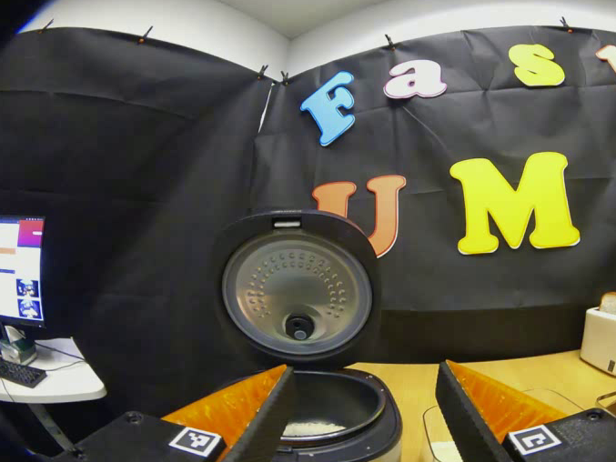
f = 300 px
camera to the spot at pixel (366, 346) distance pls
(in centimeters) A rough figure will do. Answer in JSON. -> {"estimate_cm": 35}
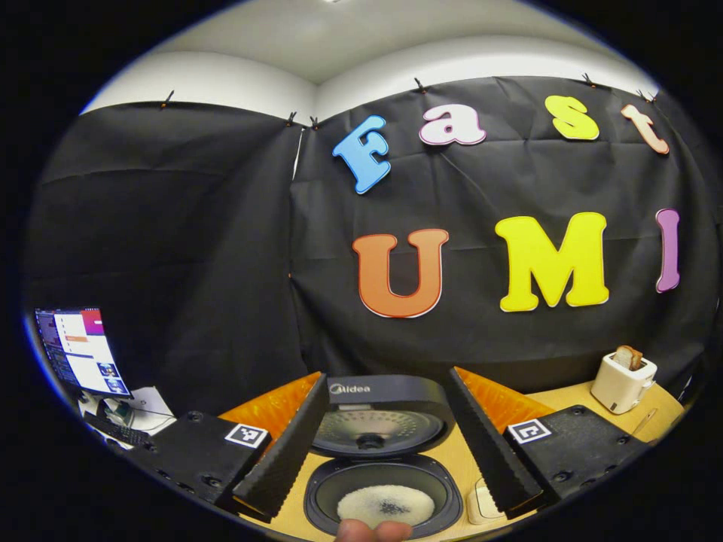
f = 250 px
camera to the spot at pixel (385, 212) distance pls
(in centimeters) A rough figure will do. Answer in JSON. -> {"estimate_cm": 74}
